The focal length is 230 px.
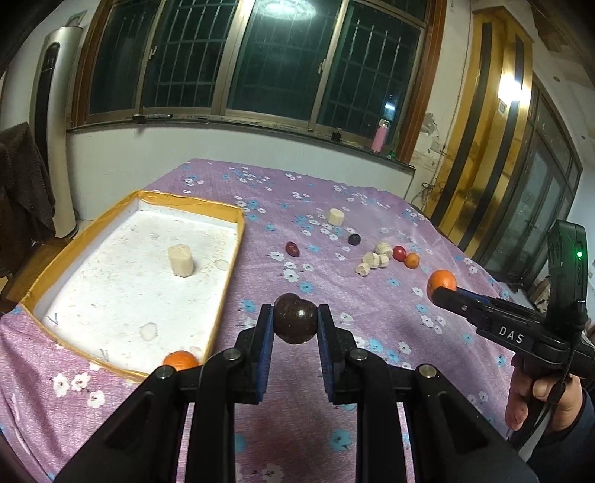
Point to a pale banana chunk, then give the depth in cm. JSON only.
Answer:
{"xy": [180, 260], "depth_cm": 24.8}

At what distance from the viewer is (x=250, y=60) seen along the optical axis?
103.5 cm

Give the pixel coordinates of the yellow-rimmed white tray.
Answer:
[227, 260]

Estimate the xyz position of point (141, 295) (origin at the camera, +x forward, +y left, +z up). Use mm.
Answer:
(218, 177, -51)

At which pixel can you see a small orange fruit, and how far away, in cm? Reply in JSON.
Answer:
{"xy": [180, 360], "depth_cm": 14.9}

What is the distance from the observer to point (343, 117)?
1.356 meters

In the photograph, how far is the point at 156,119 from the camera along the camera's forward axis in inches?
41.30

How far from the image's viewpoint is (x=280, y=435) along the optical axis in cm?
14.2

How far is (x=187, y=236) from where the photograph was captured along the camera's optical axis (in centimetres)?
33.2

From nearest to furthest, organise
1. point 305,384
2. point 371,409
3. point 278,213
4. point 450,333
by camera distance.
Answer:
point 371,409, point 305,384, point 450,333, point 278,213

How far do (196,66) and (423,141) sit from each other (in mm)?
1618

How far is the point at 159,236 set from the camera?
1.016ft

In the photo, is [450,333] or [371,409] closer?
[371,409]

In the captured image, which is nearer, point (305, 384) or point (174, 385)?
point (174, 385)

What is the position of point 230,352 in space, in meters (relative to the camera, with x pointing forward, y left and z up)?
(0.080, 0.025, -0.039)

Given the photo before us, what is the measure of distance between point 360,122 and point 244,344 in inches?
65.32

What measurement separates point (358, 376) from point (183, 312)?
0.209 meters

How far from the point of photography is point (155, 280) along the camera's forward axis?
243 mm

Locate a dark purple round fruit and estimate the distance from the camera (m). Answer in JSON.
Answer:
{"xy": [296, 322], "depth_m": 0.110}

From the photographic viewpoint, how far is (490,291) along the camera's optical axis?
365mm

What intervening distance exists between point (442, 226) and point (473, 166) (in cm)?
48.7
